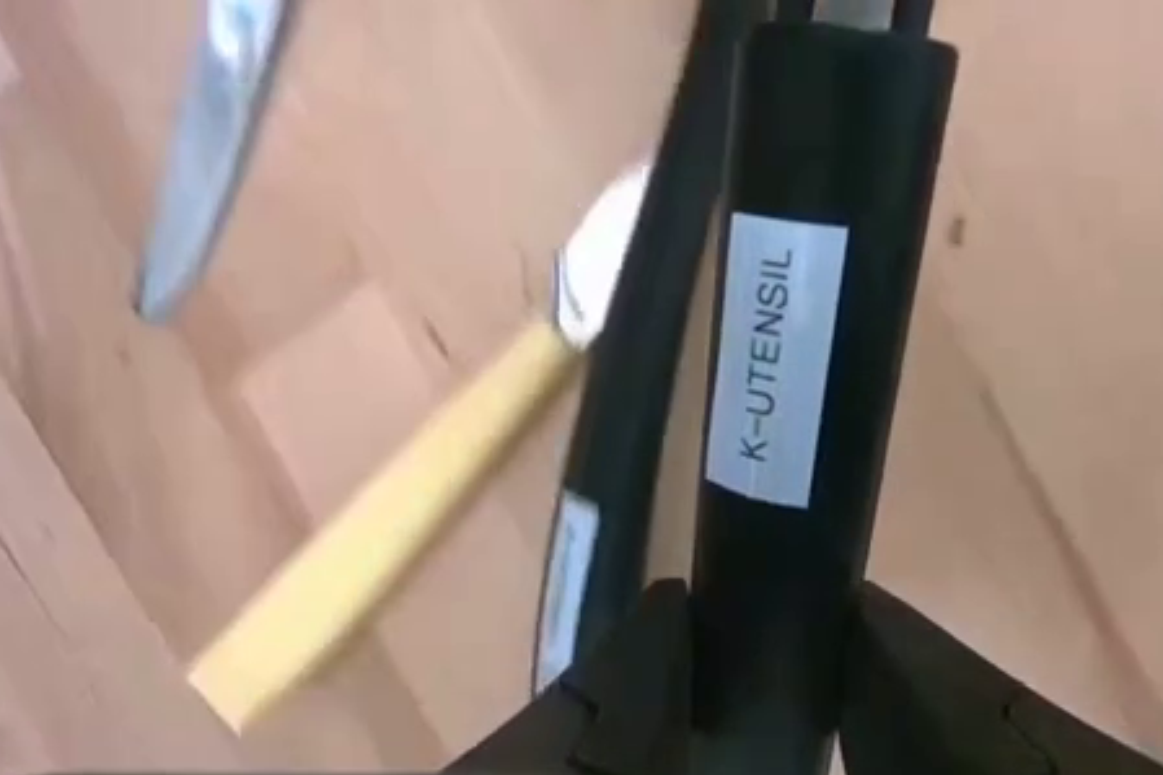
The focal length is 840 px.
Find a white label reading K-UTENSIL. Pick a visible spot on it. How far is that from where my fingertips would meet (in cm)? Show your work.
Where the fingertips would meet: pixel (777, 614), depth ≈ 10.9 cm
White label reading K-UTENSIL: pixel (783, 286), depth ≈ 7.7 cm
Forward = object depth - fingertip depth = 7.7 - 10.9 = -3.2 cm
Right of the fingertips ≈ -0.2 cm
Down from the fingertips ≈ -3.6 cm
Distance = √(forward² + right² + down²) = √((-3.2)² + (-0.2)² + (-3.6)²) = 4.8 cm
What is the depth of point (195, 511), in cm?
18.5
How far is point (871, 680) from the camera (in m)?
0.087
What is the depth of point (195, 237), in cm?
17.5
